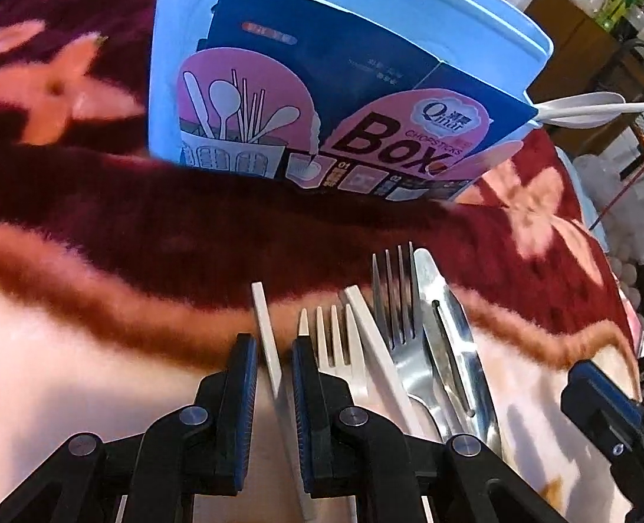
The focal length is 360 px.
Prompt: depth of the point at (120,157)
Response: 0.138 m

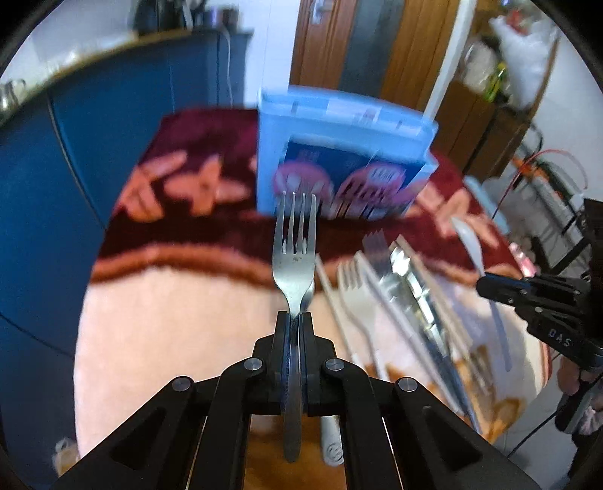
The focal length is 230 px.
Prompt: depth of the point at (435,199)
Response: 0.318 m

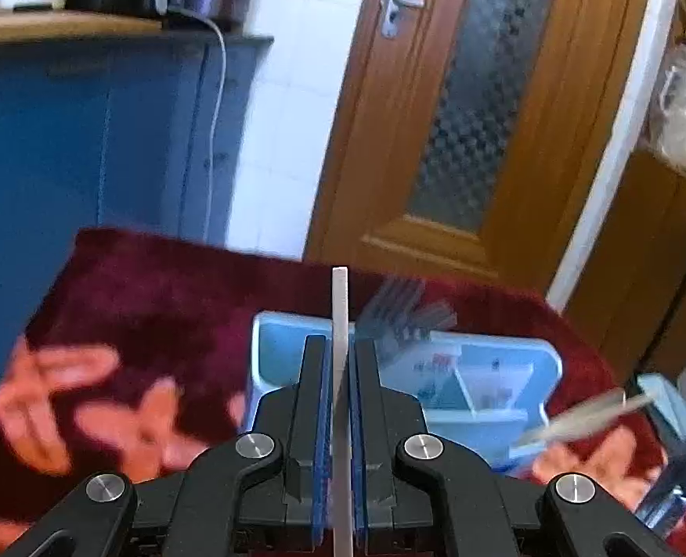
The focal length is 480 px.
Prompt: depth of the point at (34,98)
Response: 0.578 m

